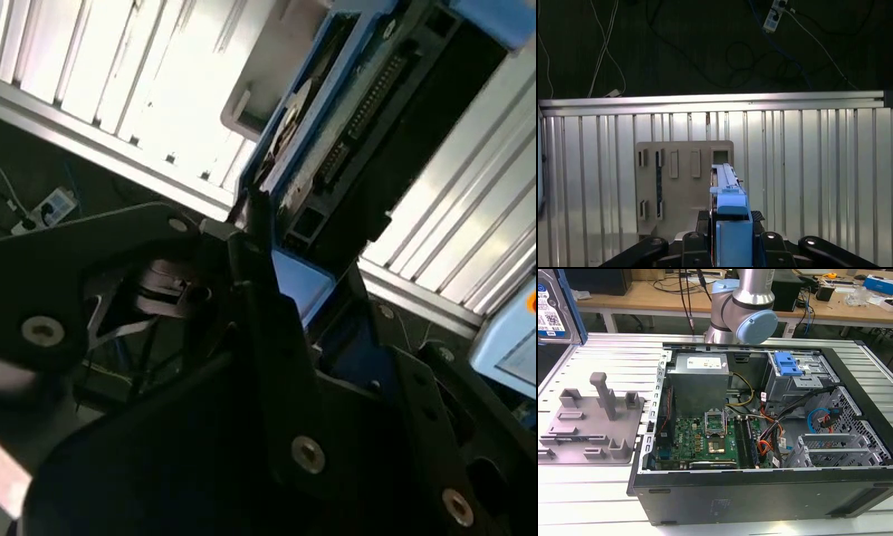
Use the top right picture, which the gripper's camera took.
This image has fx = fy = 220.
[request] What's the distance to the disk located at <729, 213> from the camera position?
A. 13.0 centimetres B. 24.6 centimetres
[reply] A
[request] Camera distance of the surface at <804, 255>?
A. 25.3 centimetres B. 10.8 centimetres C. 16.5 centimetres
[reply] B
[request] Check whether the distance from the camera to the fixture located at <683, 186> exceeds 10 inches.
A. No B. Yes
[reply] B
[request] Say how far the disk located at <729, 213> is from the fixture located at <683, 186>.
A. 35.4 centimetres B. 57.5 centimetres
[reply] A
